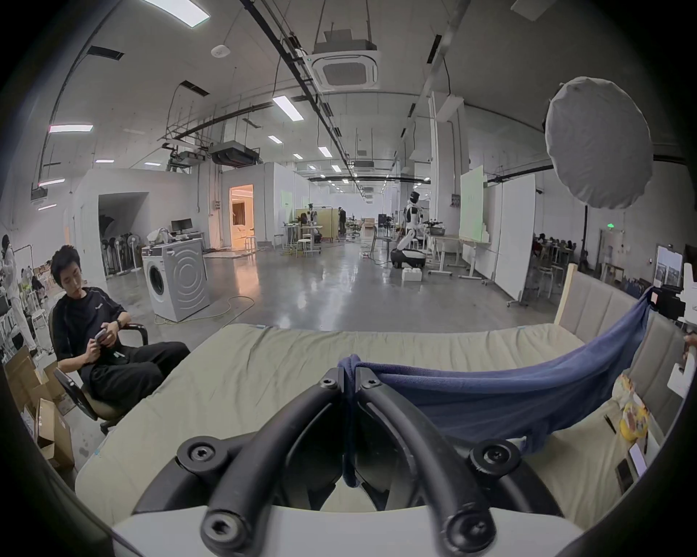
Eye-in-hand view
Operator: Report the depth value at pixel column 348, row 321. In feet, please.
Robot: 7
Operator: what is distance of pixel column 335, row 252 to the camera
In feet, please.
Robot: 19
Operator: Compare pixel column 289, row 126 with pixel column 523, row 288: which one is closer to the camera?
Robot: pixel column 523, row 288
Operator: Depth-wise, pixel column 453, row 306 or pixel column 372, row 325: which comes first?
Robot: pixel column 372, row 325
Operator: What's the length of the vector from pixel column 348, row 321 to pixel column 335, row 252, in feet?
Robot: 13
